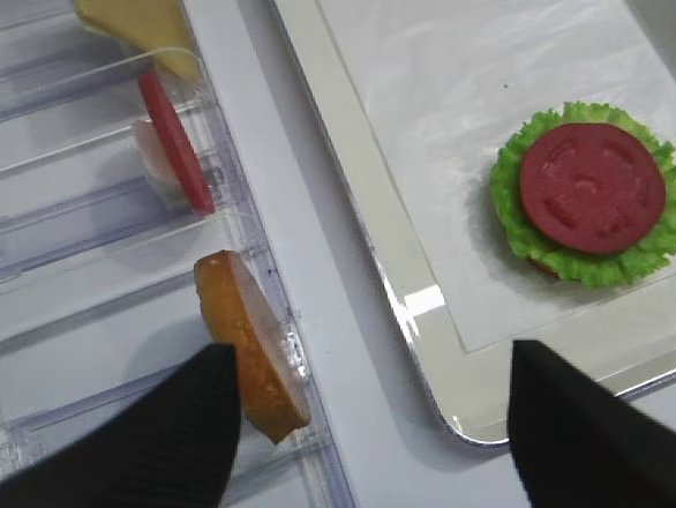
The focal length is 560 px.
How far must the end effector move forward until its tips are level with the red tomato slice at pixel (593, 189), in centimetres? 21.5
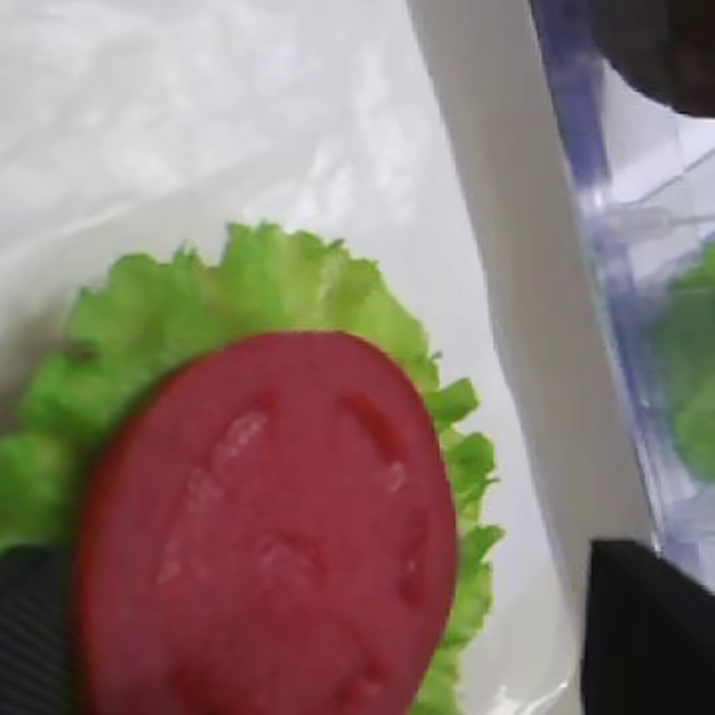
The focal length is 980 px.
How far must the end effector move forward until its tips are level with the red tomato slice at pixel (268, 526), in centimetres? 3.7
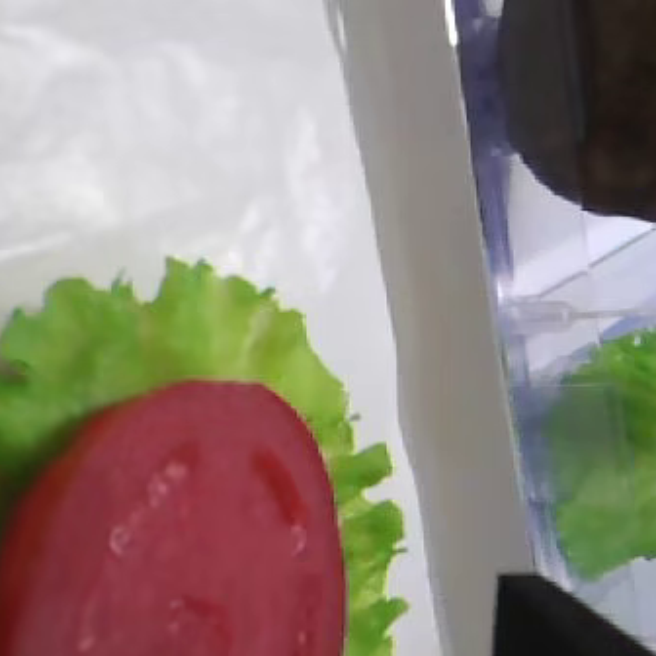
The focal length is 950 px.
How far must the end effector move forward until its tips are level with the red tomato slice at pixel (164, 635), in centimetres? 2.1
